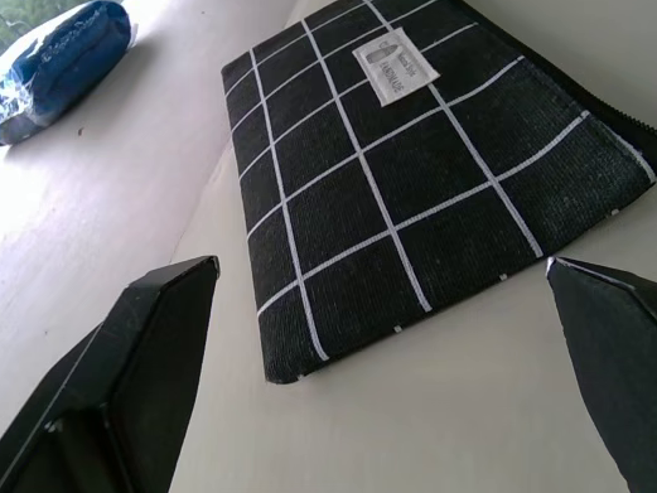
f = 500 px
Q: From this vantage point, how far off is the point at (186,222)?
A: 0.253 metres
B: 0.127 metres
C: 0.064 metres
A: A
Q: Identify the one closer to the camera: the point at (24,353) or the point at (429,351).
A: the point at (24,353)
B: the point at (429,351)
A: B
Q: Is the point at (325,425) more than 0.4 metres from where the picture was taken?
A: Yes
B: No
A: B
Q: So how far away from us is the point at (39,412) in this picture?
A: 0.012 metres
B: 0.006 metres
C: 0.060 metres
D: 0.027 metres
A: C
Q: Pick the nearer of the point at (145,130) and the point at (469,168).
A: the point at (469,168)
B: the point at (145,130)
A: A
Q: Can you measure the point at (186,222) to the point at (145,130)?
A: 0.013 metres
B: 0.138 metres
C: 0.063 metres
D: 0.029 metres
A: B
